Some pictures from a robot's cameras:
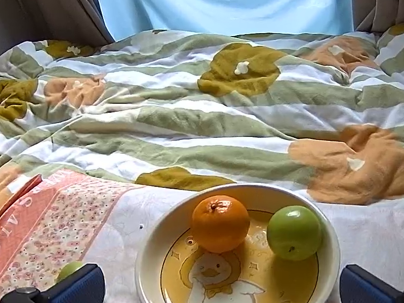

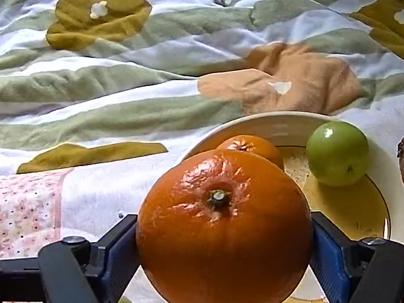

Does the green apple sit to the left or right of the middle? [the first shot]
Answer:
right
